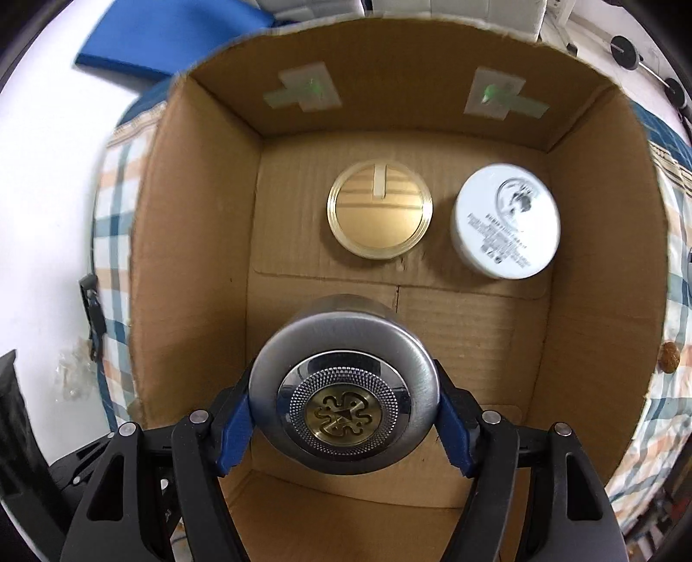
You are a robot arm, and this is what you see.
more remote of pixel 470,255 and the silver jar located at 341,389 = pixel 470,255
pixel 424,430 camera range = 9 cm
pixel 494,322 distance from lens = 17 cm
viewer distance to pixel 393,389 = 8 cm
pixel 209,394 distance from viewpoint = 17 cm
lens-to-pixel 382,450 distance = 9 cm
